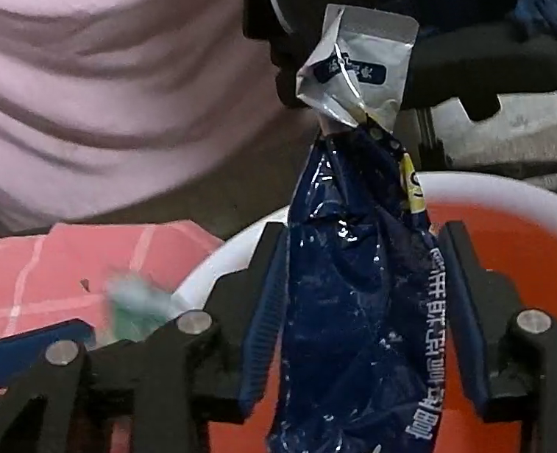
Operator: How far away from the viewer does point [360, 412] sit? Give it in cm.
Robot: 10.0
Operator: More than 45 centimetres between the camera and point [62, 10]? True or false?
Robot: true
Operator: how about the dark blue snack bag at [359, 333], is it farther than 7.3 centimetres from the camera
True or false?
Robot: true
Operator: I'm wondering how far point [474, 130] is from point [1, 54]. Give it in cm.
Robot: 125.7
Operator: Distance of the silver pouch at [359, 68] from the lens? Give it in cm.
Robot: 12.1
